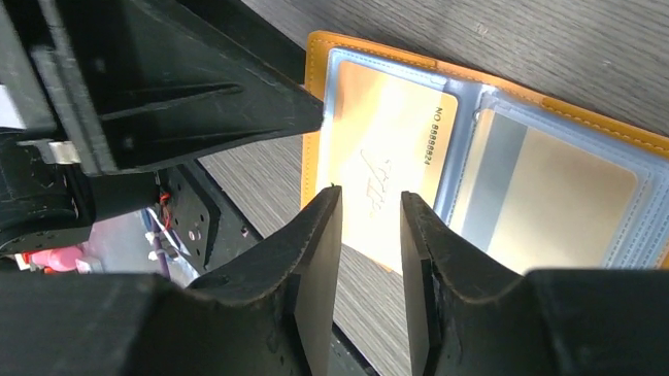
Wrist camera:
<question>Horizontal position check: is the card holder located at x=647, y=225 right or left of the orange-gold credit card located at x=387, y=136 in the image?</question>
<answer>right</answer>
<question>Should the orange-gold credit card go down or up in the frame in order to reach the card holder located at x=647, y=225?</question>
<answer>down</answer>
